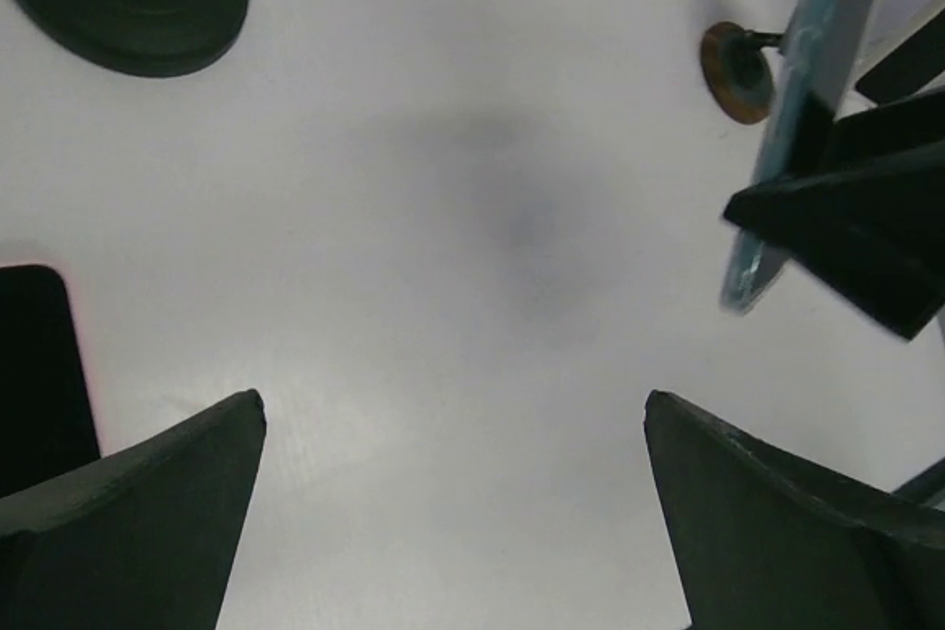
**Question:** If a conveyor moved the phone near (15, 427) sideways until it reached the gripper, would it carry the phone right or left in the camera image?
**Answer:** right

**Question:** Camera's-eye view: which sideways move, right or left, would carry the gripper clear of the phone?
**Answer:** right

